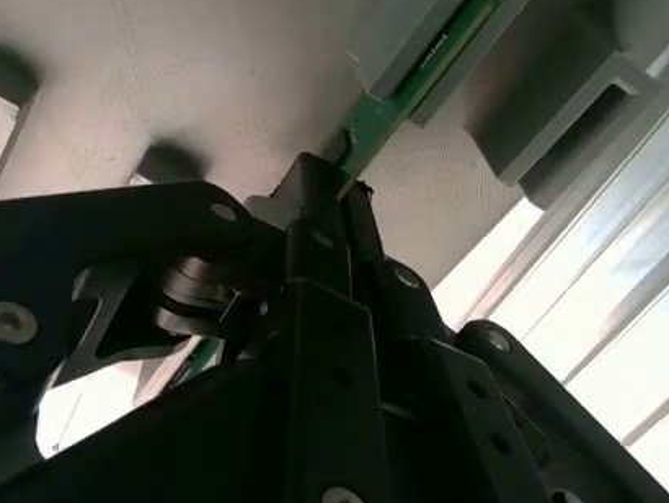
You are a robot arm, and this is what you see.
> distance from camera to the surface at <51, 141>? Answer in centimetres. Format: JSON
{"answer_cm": 15.8}
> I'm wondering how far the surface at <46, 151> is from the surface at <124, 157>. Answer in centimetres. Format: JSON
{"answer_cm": 2.0}
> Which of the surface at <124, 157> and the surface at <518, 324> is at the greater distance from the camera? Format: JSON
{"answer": "surface at <518, 324>"}
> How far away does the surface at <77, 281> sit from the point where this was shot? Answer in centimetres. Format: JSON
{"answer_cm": 8.7}
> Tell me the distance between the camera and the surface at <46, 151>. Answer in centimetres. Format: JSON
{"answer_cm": 16.0}
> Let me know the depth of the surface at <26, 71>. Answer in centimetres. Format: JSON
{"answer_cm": 14.8}
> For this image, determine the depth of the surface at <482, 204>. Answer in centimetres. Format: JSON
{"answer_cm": 17.6}
